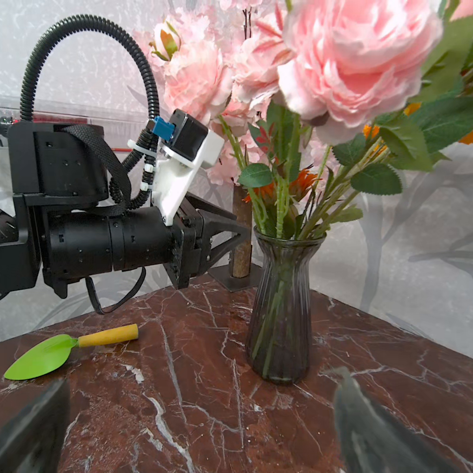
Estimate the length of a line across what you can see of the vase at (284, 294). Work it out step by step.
Actual size ~ 20.4 cm
Endpoints: (276, 382), (290, 240)
Apparent size = sqrt((290 - 276)**2 + (382 - 240)**2) = 143 px
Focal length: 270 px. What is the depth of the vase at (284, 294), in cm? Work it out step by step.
Distance = focal length * actual size / apparent size = 270 * 20.4 / 143 = 38.5 cm
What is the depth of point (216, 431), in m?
0.334
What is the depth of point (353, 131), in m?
0.168
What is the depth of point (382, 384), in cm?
40.1
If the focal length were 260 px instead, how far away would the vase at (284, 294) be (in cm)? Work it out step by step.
Distance = focal length * actual size / apparent size = 260 * 20.4 / 143 = 37.1 cm
